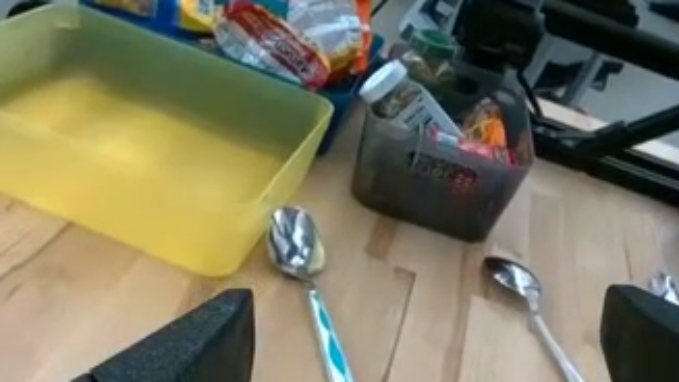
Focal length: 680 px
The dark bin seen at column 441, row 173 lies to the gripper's right.
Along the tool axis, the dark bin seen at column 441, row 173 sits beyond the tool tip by 0.405 metres.
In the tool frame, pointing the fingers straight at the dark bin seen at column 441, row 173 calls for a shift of 0.043 metres right and 0.107 metres down.
